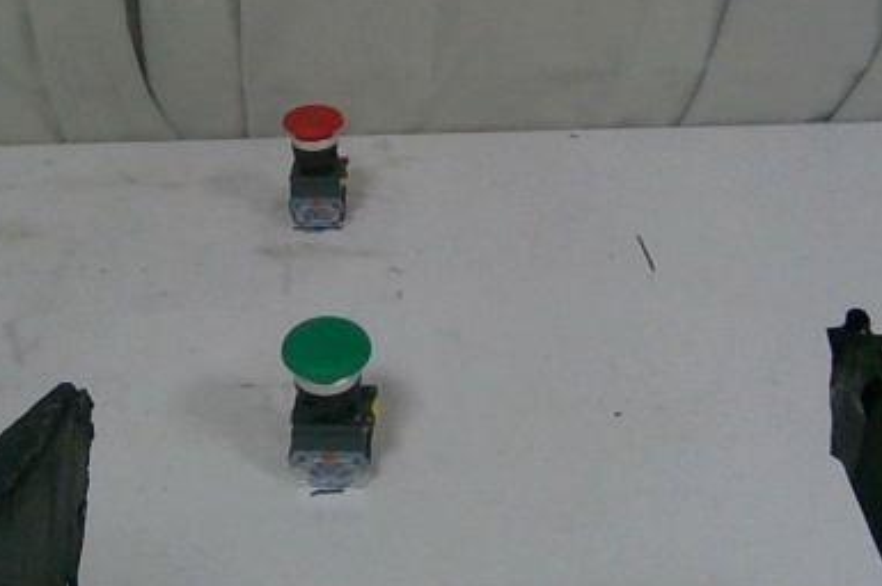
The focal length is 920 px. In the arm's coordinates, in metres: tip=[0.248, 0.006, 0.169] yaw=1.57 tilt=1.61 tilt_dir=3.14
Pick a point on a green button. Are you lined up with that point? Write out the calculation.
Green button: at (328, 349)
Spot straight below the gripper: below the picture
Error right in the picture ~ -0.023 m
Error up in the picture ~ 0.233 m
Picture right, in the arm's axes = (cos(yaw), sin(yaw)) = (cos(1.57), sin(1.57)) = (0.001, 1.000)
Picture up, in the arm's axes = (-sin(yaw), cos(yaw)) = (-1.000, 0.001)
Move = error right * picture right + error up * picture up = -0.023 * (0.001, 1.000) + 0.233 * (-1.000, 0.001) = (-0.233, -0.023) m
Target = tip + move = (0.248, 0.006) + (-0.233, -0.023) = (0.015, -0.017) m
Distance to move = sqrt((-0.233)**2 + (-0.023)**2) = 0.234 m
Lined up (within 0.02 m)? 0.234 >= 0.02, so no
